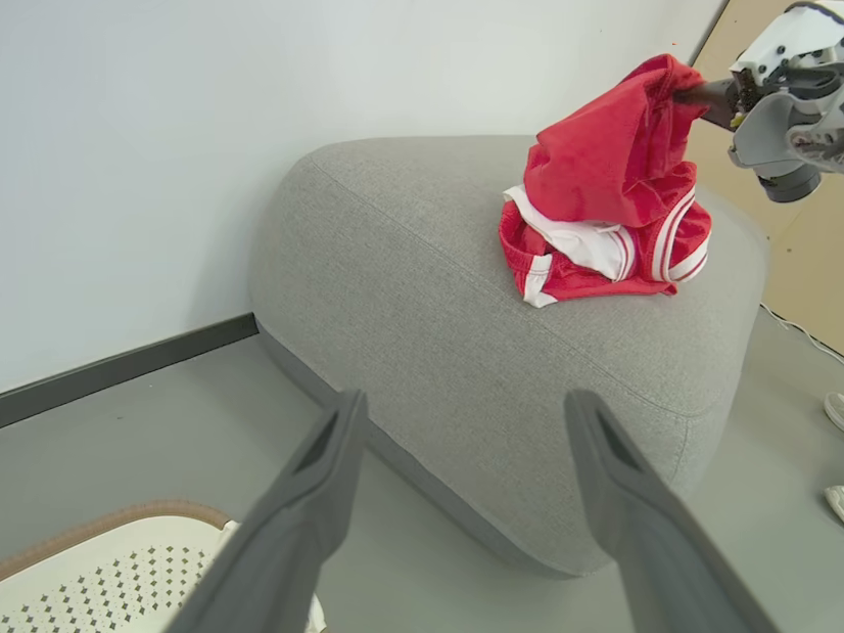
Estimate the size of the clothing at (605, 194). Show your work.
Real size ≈ 17.3 cm
Endpoints: (596, 99), (615, 293)
Size in the image = √((615 - 596)² + (293 - 99)²) = 195 px
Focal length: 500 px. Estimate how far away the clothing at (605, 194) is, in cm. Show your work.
Distance = focal length × real size / size in the image = 500 × 17.3 / 195 = 44.4 cm
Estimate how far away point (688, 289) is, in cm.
55.1
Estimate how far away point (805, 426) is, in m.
1.143
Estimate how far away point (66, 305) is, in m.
0.489
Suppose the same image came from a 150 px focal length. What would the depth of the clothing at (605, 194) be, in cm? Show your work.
Distance = focal length × real size / size in the image = 150 × 17.3 / 195 = 13.3 cm
